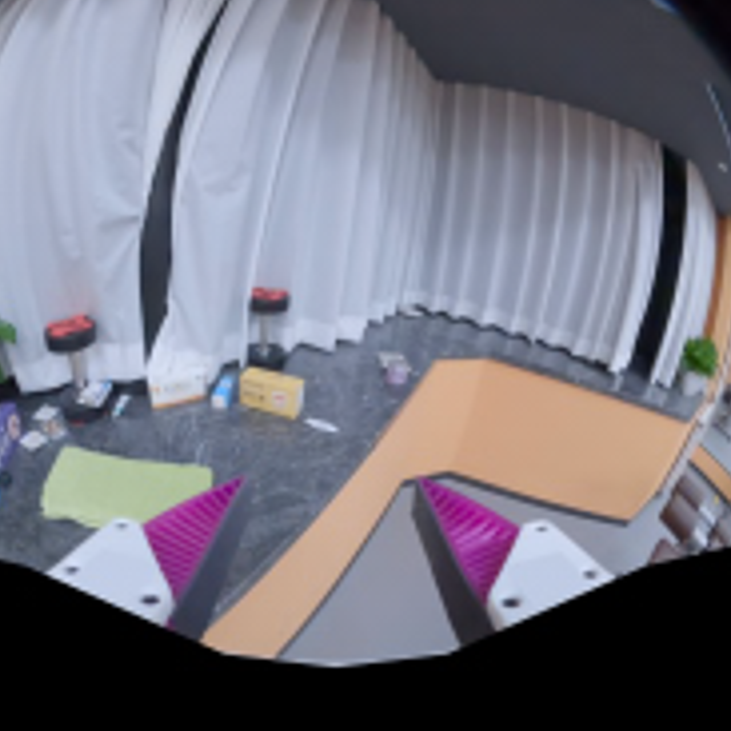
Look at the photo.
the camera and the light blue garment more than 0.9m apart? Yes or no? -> no light blue garment in view
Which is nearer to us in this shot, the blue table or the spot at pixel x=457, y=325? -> no blue table in this image
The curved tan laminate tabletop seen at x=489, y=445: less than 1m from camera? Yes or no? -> no
